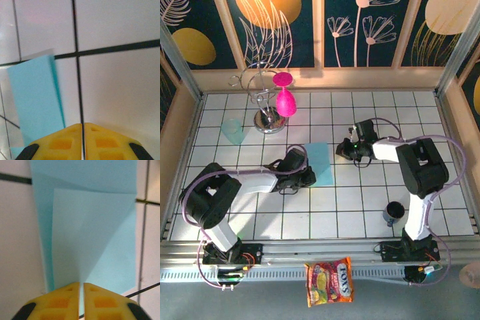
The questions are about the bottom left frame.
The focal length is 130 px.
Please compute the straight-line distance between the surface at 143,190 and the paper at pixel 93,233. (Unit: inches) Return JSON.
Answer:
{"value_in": 3.0}
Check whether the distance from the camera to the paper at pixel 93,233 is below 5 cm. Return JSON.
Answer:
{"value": false}
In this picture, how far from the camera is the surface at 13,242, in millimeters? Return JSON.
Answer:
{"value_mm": 76}
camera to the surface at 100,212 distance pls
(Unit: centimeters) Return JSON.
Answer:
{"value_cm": 10.8}
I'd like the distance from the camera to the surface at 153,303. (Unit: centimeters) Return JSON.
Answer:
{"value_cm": 16.9}
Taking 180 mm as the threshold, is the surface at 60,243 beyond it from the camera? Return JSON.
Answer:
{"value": false}
